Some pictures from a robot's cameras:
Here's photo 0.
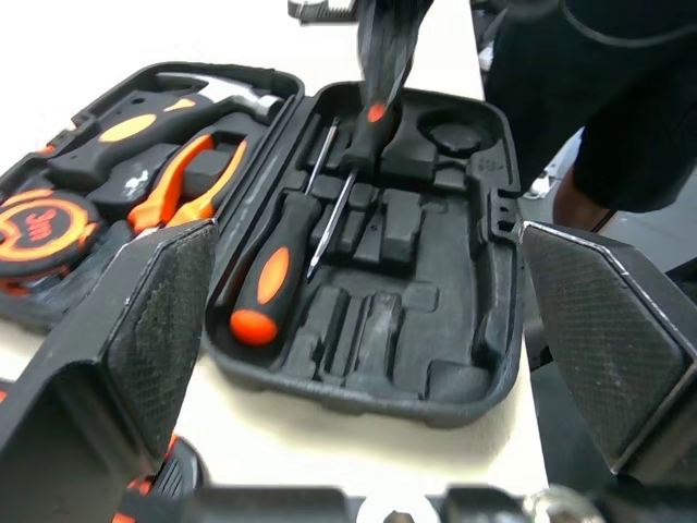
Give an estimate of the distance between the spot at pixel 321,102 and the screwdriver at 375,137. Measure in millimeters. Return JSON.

{"answer_mm": 76}

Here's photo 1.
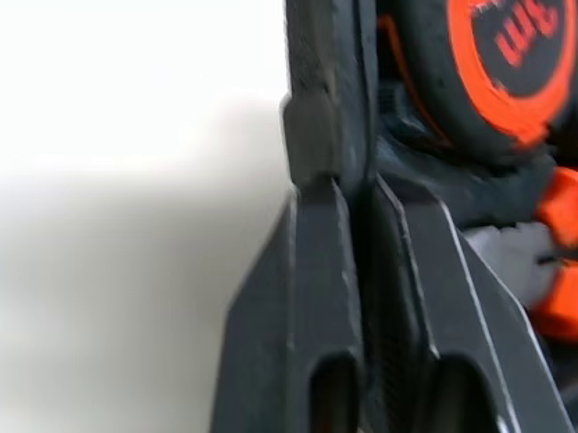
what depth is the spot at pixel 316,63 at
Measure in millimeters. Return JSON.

{"answer_mm": 87}

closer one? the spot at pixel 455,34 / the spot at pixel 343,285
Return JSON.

{"answer": "spot at pixel 343,285"}

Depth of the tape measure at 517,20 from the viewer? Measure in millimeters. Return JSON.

{"answer_mm": 99}

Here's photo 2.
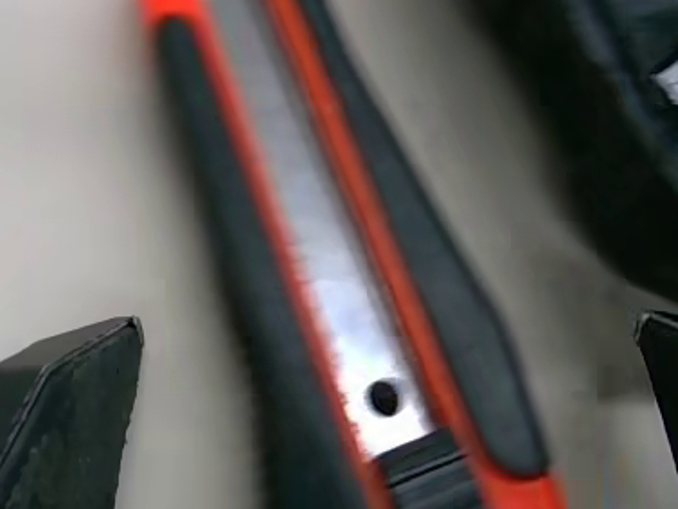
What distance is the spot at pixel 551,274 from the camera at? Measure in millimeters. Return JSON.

{"answer_mm": 113}

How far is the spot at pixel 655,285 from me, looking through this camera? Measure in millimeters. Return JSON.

{"answer_mm": 110}

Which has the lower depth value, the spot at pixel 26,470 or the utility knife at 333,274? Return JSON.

{"answer": "spot at pixel 26,470"}

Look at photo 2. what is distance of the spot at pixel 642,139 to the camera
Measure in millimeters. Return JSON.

{"answer_mm": 102}

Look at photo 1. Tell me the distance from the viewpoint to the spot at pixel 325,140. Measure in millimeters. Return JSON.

{"answer_mm": 86}

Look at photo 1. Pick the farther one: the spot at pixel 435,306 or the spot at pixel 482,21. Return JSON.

{"answer": "spot at pixel 482,21"}

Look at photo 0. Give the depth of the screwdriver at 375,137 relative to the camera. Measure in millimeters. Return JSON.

{"answer_mm": 272}

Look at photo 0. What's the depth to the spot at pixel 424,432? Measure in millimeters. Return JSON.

{"answer_mm": 191}

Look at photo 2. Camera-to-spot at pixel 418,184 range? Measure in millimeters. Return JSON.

{"answer_mm": 106}

